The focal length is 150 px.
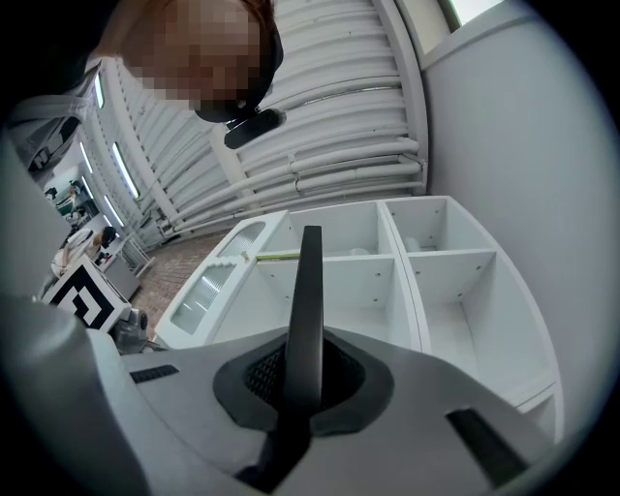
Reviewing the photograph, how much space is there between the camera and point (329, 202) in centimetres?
124.2

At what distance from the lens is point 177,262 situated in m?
1.452

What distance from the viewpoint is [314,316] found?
78 mm

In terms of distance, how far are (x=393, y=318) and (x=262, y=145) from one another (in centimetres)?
175.9

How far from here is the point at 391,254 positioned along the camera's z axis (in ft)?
1.047

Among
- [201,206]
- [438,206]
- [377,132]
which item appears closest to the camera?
[438,206]

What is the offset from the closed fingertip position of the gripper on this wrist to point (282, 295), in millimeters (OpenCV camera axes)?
(-101, 111, 422)

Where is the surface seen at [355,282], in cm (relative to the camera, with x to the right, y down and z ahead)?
(12.1, 8.4, 39.1)

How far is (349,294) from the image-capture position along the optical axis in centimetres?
43.5

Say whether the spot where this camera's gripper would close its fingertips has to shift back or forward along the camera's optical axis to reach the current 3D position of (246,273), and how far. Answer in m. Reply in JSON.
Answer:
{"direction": "forward", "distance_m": 0.285}

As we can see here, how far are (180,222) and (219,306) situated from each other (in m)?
2.417

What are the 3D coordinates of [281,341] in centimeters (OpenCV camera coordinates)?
(-1.7, 5.0, 7.4)

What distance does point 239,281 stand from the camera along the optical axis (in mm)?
366

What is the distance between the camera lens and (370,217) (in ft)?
1.875

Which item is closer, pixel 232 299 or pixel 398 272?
pixel 398 272

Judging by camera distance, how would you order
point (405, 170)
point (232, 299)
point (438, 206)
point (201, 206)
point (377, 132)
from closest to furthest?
point (232, 299), point (438, 206), point (405, 170), point (377, 132), point (201, 206)

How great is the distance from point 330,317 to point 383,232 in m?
0.335

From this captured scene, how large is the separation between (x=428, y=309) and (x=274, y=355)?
533mm

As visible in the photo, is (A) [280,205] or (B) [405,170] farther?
(A) [280,205]

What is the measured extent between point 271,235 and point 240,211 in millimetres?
1211

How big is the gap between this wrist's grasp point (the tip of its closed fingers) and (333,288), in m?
0.336

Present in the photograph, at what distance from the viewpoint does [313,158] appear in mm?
989

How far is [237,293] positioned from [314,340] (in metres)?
0.349

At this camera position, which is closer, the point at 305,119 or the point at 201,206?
the point at 305,119

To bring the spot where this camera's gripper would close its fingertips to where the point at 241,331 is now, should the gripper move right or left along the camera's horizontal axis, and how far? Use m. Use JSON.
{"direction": "left", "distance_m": 0.180}

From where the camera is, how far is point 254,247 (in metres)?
0.472

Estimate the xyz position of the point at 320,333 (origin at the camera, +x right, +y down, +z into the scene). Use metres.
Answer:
(0.005, 0.044, 0.073)
